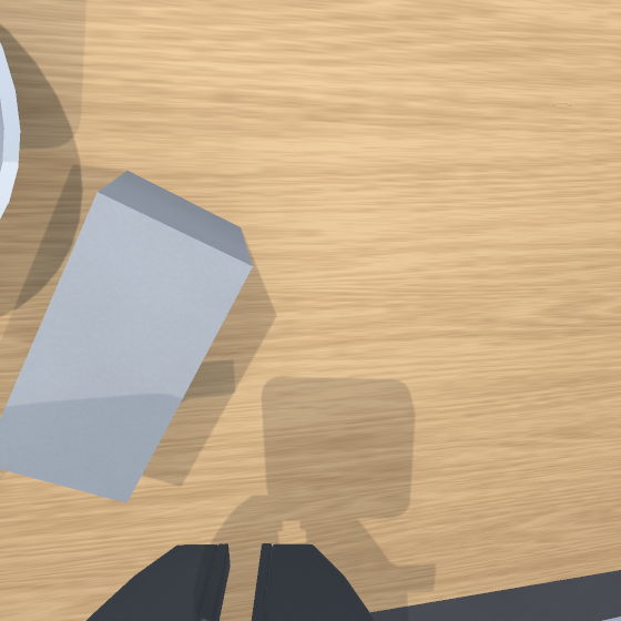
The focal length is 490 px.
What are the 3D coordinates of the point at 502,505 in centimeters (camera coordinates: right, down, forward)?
(8.1, 8.2, 20.6)

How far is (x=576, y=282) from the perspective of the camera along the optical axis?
0.562ft

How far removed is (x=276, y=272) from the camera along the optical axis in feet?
0.487

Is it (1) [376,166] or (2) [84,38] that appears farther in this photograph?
(1) [376,166]

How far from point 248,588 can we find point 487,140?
18.5 centimetres

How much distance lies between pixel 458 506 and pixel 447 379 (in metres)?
0.062

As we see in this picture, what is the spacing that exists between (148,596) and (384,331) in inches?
4.23

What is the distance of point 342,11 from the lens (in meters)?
0.126

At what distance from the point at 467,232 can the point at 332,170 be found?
0.049 metres

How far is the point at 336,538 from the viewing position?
0.636 feet

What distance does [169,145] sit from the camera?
130 mm

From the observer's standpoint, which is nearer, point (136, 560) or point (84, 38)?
point (84, 38)

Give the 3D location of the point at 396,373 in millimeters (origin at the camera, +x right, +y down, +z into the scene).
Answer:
(30, 22, 171)

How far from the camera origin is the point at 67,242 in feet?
0.438

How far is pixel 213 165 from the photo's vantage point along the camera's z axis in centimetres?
13.4

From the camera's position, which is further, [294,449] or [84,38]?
[294,449]

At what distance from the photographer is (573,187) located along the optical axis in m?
0.158
